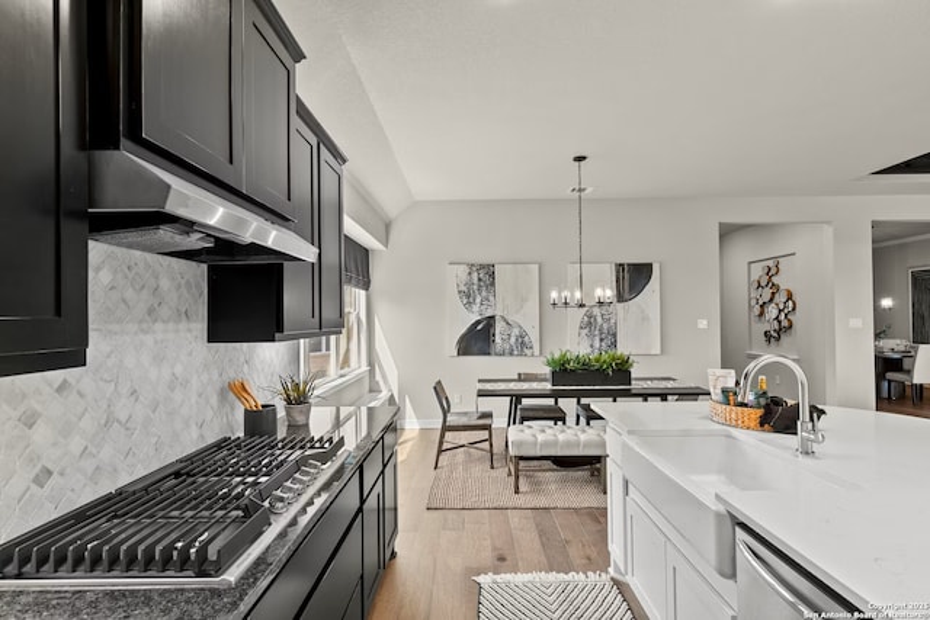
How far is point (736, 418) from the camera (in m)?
2.086
